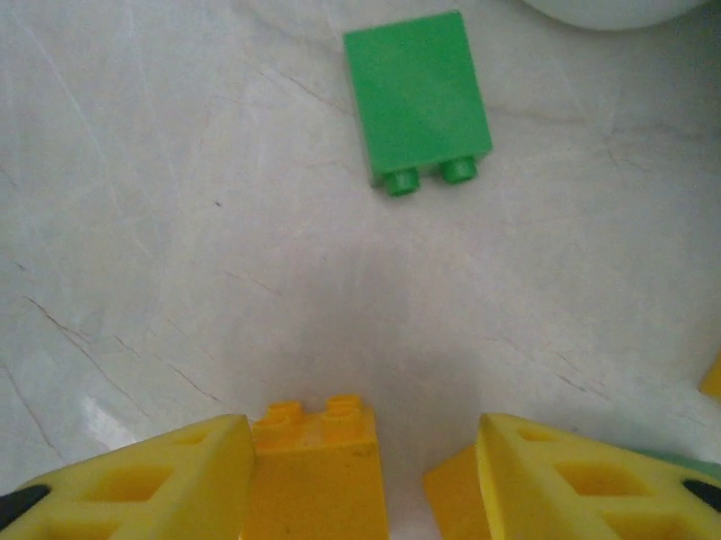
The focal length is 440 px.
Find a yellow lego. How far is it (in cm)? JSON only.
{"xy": [317, 488], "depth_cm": 9.3}
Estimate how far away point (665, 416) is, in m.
0.13
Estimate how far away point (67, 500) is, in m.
0.06
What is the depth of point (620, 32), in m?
0.13
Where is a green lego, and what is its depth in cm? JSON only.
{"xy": [419, 101], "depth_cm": 11.3}
